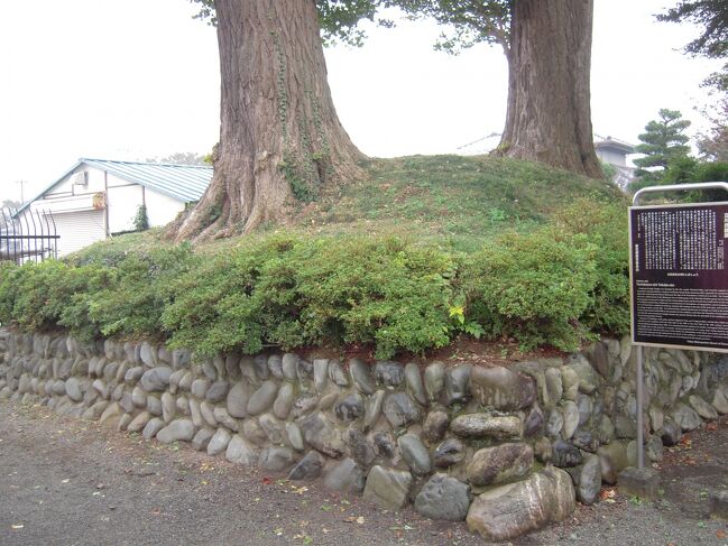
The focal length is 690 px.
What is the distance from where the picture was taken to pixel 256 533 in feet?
13.6

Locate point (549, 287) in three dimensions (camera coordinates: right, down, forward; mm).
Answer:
(1207, 95, 4501)

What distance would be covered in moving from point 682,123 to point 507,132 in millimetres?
20029

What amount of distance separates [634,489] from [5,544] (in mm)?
3955

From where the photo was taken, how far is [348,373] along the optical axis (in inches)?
189

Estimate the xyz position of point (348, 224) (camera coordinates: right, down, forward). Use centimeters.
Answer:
(-19, -57, 812)

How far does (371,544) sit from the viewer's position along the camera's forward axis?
156 inches

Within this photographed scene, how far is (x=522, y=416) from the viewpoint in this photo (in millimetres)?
4255

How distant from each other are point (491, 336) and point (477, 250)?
130 centimetres

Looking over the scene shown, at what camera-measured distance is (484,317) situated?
15.5 ft

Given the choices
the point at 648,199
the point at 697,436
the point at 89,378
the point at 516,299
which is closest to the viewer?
the point at 516,299

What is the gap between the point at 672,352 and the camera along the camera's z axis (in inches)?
229

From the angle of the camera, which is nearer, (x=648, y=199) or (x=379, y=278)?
(x=379, y=278)

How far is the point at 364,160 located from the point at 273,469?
6004 millimetres

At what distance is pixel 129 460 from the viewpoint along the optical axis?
18.6 ft

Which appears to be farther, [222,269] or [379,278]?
[222,269]

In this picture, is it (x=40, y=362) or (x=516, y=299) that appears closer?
(x=516, y=299)

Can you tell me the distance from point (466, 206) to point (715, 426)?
3.68m

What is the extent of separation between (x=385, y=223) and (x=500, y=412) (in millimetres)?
3977

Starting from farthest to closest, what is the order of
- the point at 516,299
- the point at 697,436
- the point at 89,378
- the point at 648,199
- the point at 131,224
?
the point at 131,224 > the point at 648,199 > the point at 89,378 > the point at 697,436 > the point at 516,299

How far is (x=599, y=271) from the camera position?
201 inches

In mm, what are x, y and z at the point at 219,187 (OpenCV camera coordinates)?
(-2064, -1216, 9834)

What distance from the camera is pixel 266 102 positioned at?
9319mm
